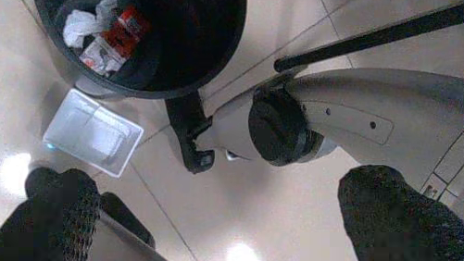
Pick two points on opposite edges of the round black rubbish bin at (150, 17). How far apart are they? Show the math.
Real span ~ 23.9 cm
Edges: (41, 17), (244, 17)
Span in the image = 244 - 41 = 203 px
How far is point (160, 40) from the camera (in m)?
0.651
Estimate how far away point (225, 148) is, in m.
0.560
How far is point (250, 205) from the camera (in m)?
0.765
